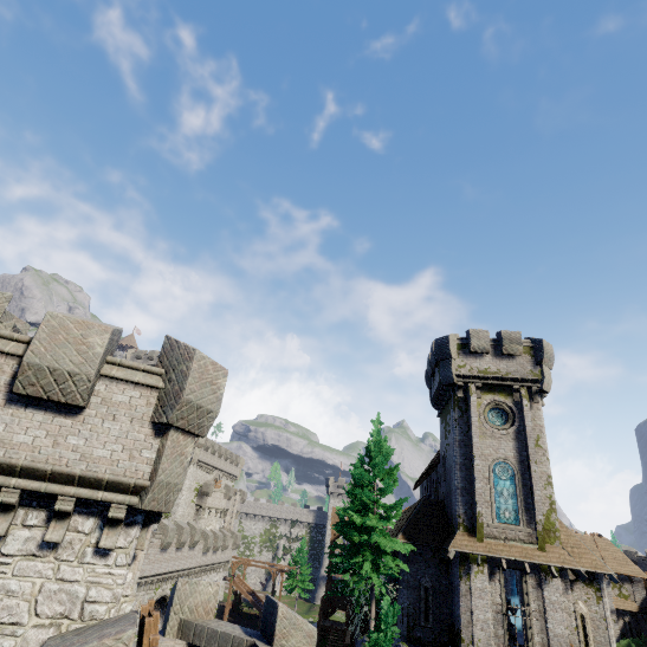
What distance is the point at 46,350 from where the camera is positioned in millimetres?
7563

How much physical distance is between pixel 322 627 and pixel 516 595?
19.2 metres

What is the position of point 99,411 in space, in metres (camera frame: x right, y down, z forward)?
(-4.91, 1.95, 7.96)

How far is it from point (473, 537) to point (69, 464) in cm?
2385

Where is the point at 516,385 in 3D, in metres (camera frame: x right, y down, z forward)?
(13.44, 4.47, 27.20)

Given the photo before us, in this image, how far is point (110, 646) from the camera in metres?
5.78

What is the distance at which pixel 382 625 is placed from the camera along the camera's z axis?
12733 millimetres

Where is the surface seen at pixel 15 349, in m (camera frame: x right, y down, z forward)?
(-6.60, 0.59, 7.74)

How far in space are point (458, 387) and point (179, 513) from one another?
43446 millimetres

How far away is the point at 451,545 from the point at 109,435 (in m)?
22.3

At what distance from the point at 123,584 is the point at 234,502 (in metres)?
59.8

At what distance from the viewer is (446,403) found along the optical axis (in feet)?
96.0

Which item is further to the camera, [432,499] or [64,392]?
[432,499]

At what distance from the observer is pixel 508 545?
22.8 metres

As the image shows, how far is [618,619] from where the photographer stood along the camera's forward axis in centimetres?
3658

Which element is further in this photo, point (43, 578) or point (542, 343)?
point (542, 343)

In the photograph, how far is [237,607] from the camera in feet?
180

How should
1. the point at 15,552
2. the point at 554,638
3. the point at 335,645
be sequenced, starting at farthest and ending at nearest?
the point at 335,645 → the point at 554,638 → the point at 15,552

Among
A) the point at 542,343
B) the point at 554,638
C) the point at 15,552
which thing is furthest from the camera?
the point at 542,343

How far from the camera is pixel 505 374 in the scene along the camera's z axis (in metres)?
27.5

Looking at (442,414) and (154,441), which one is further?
(442,414)

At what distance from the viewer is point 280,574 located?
5663 cm

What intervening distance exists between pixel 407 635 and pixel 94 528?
24.5 metres
